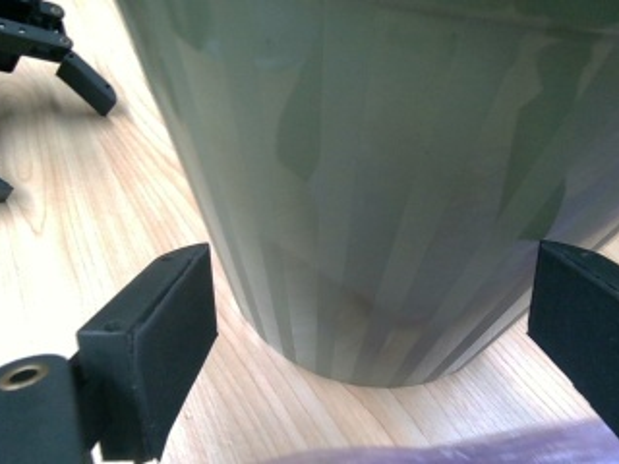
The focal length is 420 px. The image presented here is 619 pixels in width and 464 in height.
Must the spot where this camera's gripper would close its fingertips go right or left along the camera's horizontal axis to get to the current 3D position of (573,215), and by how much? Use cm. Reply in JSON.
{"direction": "right", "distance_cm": 3.6}

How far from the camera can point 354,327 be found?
0.459 feet

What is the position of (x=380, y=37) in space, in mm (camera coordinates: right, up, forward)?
(11, 30, 64)

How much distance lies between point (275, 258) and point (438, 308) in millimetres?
50

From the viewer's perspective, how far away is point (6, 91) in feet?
1.08

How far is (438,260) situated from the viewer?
0.337 ft

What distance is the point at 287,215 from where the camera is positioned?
0.11 meters

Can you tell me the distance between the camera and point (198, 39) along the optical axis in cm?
8.0

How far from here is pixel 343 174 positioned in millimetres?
88

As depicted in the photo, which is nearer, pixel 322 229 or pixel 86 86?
pixel 322 229

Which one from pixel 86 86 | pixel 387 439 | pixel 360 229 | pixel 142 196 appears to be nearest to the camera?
pixel 360 229

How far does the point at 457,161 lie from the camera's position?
7.8cm

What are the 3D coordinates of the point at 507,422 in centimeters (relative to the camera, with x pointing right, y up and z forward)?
(8.7, -8.4, 17.9)

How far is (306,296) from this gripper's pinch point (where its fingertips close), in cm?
3.1

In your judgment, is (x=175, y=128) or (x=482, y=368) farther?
(x=482, y=368)

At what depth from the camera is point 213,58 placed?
0.264 feet

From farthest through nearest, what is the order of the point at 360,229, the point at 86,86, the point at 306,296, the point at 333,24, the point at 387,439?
the point at 86,86
the point at 387,439
the point at 306,296
the point at 360,229
the point at 333,24

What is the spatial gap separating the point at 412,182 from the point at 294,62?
32 mm

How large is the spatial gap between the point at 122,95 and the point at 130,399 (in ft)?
1.04

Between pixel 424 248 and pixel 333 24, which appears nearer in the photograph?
pixel 333 24

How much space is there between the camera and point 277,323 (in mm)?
167

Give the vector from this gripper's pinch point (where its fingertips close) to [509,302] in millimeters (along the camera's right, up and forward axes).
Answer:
(47, -16, 17)

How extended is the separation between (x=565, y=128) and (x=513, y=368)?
0.525 feet

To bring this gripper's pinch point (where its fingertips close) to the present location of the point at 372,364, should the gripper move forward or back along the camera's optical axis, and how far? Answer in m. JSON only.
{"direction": "forward", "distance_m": 0.052}

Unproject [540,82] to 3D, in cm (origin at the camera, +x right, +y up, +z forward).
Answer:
(3.7, 2.4, 6.4)

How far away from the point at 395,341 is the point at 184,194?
0.557 ft
